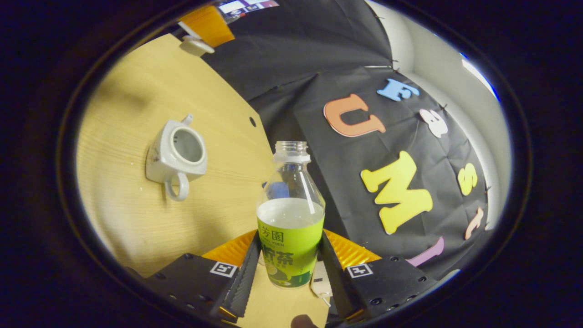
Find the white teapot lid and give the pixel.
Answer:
(196, 45)

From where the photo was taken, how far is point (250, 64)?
63.8cm

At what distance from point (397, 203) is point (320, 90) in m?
0.821

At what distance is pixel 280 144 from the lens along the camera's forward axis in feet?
0.379

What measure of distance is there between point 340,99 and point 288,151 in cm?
81.4

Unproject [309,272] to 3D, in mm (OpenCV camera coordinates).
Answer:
(19, 133, 122)

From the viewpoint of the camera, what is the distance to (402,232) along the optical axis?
1.462ft

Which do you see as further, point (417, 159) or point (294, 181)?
point (417, 159)

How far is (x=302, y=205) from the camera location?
0.350ft

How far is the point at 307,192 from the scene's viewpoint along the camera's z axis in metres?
0.112

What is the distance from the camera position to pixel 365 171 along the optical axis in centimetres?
57.8

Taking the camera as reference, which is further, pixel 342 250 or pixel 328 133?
pixel 328 133

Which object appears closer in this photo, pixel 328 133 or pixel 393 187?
pixel 393 187

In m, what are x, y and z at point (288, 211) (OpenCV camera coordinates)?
(-0.003, 0.037, 0.104)

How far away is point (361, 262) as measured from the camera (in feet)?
0.230

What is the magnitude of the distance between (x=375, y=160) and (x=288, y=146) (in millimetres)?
603

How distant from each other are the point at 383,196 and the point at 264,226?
0.595 meters

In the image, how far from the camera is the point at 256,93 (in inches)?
30.27
